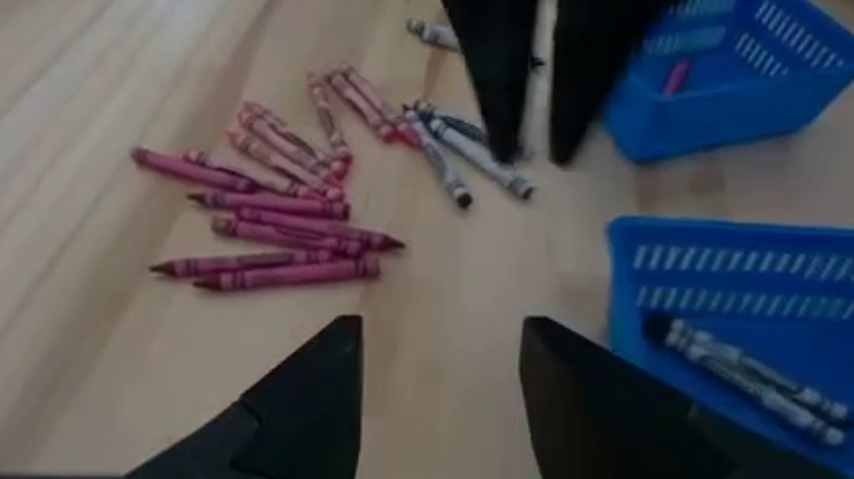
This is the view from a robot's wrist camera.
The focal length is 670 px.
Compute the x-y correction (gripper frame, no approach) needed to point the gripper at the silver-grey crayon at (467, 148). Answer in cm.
Right: 3.7 cm and down: 3.1 cm

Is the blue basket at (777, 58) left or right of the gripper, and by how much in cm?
Right: 24.4 cm

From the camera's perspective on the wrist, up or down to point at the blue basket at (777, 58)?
Up

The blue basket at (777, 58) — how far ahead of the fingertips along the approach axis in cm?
About 34.9 cm

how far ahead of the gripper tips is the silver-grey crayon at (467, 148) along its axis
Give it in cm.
About 29.2 cm

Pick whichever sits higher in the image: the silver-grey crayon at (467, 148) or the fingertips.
The silver-grey crayon at (467, 148)

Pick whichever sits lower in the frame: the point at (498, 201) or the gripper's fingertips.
The gripper's fingertips

